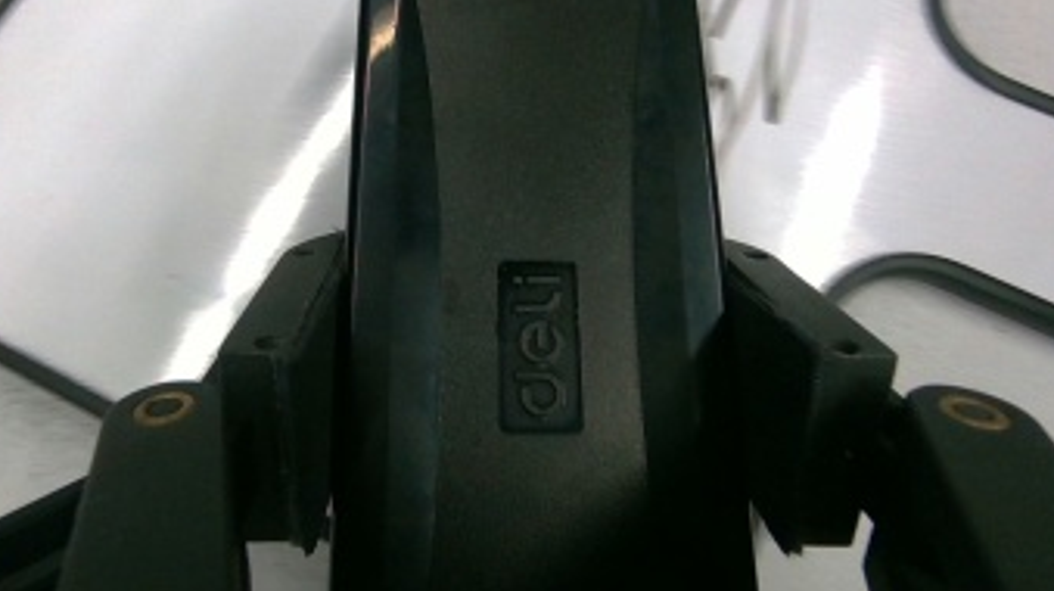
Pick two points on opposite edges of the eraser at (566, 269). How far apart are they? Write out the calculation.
Real span ≈ 4.3 cm
Edges: (352, 269), (719, 269)
Span in pixels = 719 − 352 = 367 px
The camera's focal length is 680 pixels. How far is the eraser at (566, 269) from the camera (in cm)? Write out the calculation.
Distance from the camera = focal length × real span / span in pixels = 680 × 4.3 / 367 = 8.0 cm
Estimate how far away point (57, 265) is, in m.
0.119
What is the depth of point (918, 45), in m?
0.128
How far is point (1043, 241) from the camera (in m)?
0.118
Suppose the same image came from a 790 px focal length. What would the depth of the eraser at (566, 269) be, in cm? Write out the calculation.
Distance from the camera = focal length × real span / span in pixels = 790 × 4.3 / 367 = 9.3 cm
